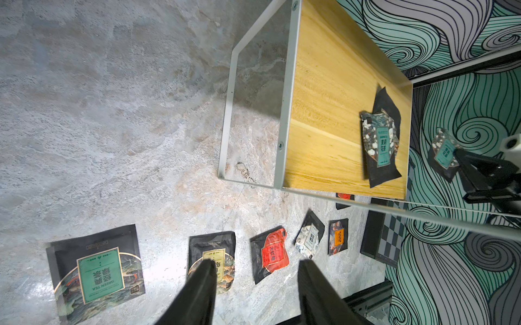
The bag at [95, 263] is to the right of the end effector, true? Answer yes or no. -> no
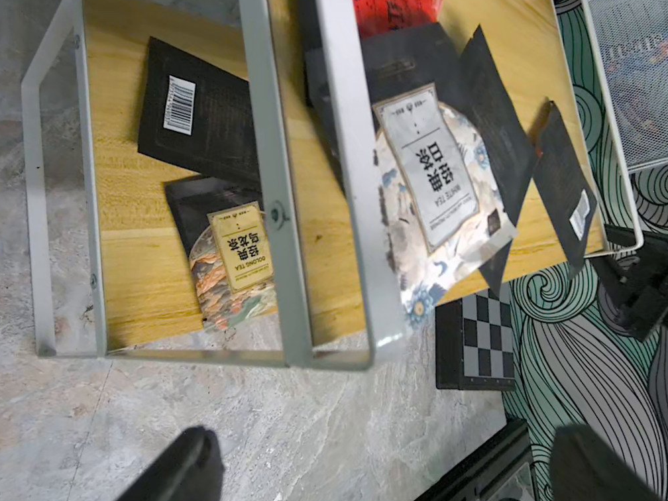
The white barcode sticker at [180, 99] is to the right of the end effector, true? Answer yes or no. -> no
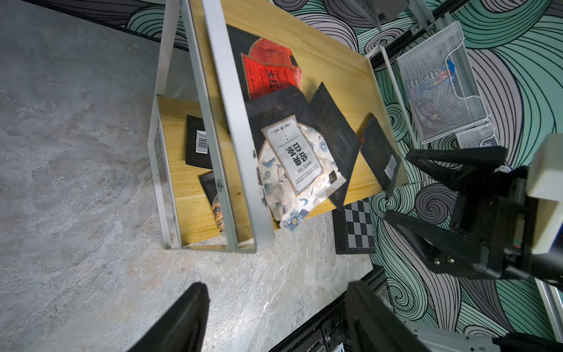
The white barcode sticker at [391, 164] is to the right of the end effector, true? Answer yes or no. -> yes
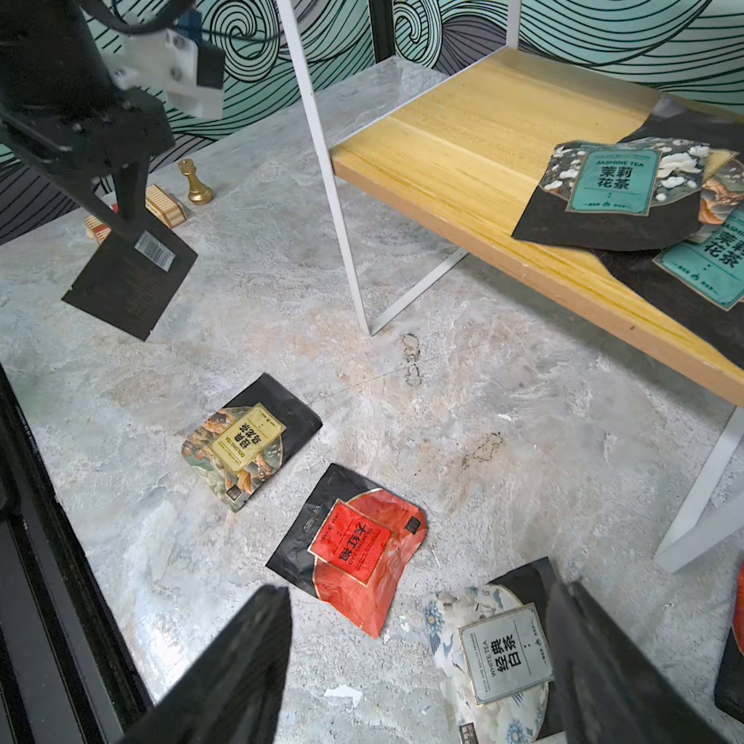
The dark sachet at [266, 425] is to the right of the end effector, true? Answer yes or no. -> no
